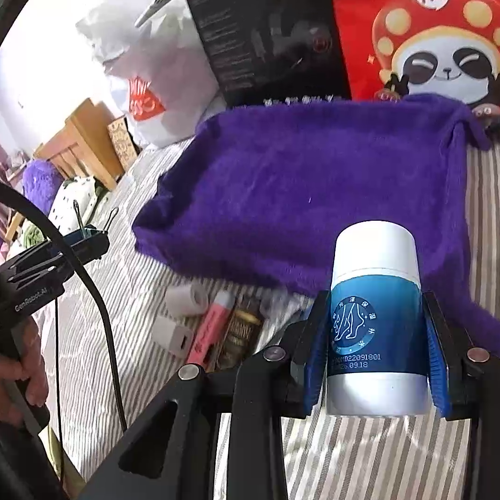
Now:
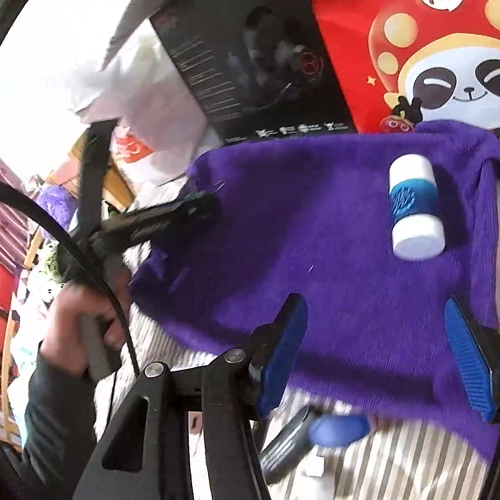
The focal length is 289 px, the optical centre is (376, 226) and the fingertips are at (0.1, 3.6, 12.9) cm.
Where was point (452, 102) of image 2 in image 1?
[434, 80]
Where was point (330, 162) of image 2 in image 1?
[329, 122]
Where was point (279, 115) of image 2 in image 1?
[286, 88]
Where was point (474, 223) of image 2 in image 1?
[447, 169]
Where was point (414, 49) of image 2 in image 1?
[406, 36]
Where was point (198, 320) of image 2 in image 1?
[201, 250]
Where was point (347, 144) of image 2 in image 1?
[345, 108]
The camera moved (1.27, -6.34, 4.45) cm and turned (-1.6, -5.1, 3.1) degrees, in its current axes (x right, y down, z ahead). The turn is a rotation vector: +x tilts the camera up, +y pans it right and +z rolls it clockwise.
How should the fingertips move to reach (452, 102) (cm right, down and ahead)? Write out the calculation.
Same point in image 1: (434, 80)
Lens distortion: too large to triangulate
Depth by eye ≈ 22.2 cm
Right of the camera ≈ 6.4 cm
Down from the camera ≈ -10.4 cm
From the fingertips = (right, down, depth) - fingertips = (6.4, -10.4, 22.2) - (0.1, 3.6, 12.9) = (6.3, -14.0, 9.3) cm
Would the fingertips close on that exact spot? no
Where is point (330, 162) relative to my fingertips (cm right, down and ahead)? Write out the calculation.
Same point in image 1: (329, 122)
Lens distortion: too large to triangulate
Depth by eye ≈ 27.2 cm
Right of the camera ≈ -4.5 cm
Down from the camera ≈ -6.1 cm
From the fingertips = (right, down, depth) - fingertips = (-4.5, -6.1, 27.2) - (0.1, 3.6, 12.9) = (-4.6, -9.7, 14.3) cm
Would the fingertips close on that exact spot? no
